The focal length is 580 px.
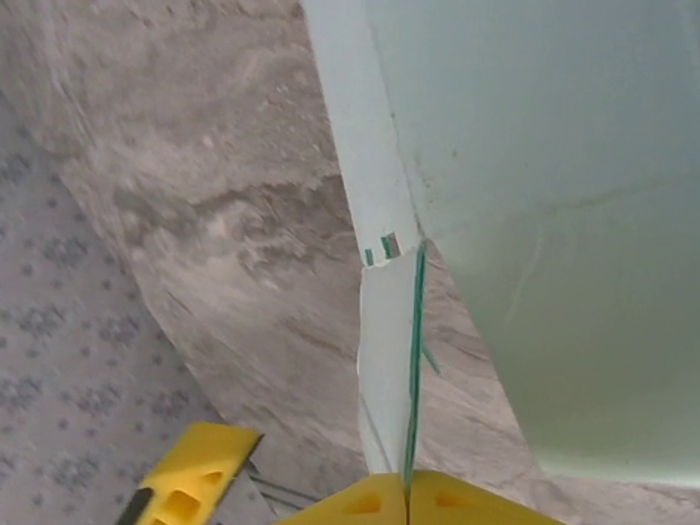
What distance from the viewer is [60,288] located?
720mm

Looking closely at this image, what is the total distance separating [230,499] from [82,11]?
618 millimetres

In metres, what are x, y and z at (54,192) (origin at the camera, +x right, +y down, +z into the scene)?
(-0.356, -0.085, 0.734)

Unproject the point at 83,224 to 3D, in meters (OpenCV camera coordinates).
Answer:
(-0.328, -0.046, 0.747)

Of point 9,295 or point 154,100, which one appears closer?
point 154,100

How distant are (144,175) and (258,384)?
22.9cm

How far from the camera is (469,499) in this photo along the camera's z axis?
7.8 cm

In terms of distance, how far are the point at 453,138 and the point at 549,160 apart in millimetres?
27

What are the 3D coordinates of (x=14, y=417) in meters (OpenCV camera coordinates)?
(-0.376, 0.175, 0.675)

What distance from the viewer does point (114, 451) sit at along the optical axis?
0.721 metres

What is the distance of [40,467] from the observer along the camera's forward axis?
680 millimetres

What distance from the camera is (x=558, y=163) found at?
139 mm

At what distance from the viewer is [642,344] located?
127 millimetres

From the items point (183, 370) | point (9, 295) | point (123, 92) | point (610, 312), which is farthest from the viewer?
point (183, 370)

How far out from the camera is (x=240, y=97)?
35.7 centimetres

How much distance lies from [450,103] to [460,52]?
0.013 meters

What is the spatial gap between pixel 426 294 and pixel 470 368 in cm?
5.2

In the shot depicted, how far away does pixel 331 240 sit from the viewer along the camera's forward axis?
367mm

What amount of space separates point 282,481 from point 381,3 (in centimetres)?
65.8

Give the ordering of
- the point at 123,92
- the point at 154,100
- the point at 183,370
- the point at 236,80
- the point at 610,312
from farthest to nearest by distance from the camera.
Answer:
the point at 183,370
the point at 123,92
the point at 154,100
the point at 236,80
the point at 610,312

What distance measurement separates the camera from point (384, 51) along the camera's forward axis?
0.169m

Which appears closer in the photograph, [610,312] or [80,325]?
[610,312]

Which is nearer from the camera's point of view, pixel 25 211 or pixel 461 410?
pixel 461 410
